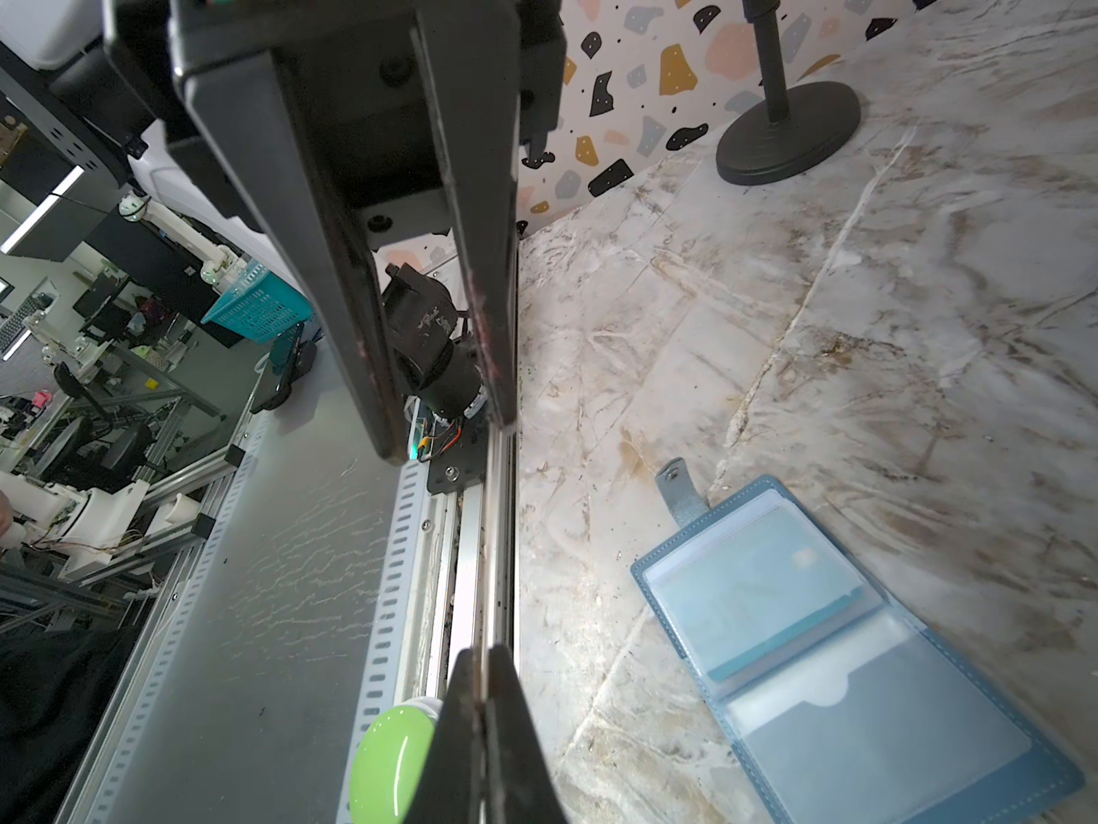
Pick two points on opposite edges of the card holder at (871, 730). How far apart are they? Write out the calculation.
Physical span ≈ 10.3 cm
Opposite edges: (754, 783), (914, 616)
Apparent span = √((914 - 754)² + (783 - 616)²) = 231 px
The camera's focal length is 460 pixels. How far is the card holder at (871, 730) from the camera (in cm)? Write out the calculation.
Distance = focal length · physical span / apparent span = 460 · 10.3 / 231 = 20.5 cm
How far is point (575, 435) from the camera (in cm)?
39.4
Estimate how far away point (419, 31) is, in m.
0.09
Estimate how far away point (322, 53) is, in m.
0.10
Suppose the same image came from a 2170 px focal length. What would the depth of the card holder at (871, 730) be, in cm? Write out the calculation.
Distance = focal length · physical span / apparent span = 2170 · 10.3 / 231 = 96.8 cm
